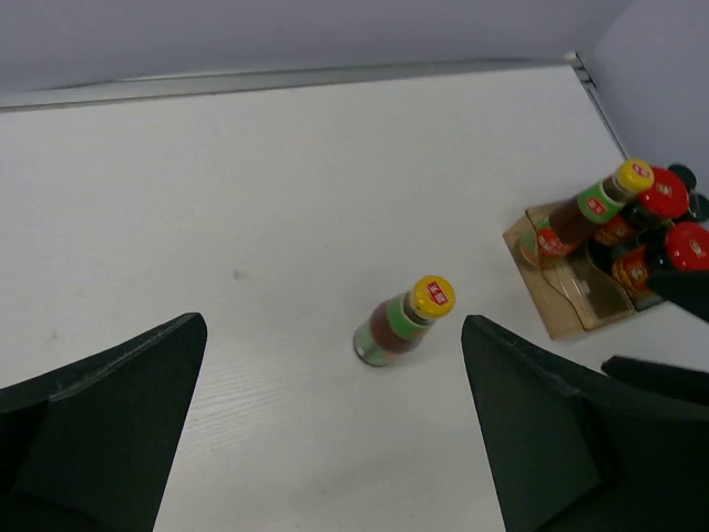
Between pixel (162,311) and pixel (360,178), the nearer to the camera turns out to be pixel (162,311).
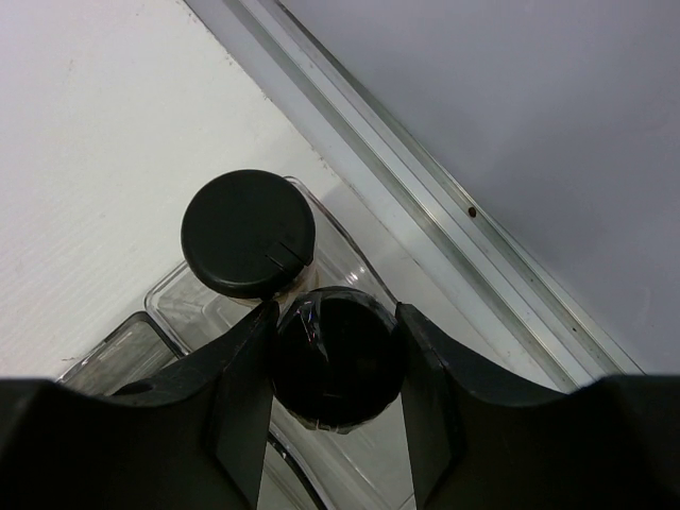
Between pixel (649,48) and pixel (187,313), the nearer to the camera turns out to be pixel (649,48).
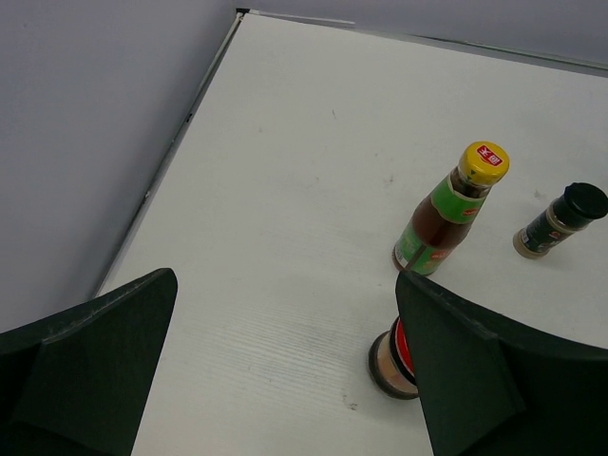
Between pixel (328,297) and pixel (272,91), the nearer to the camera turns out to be pixel (328,297).
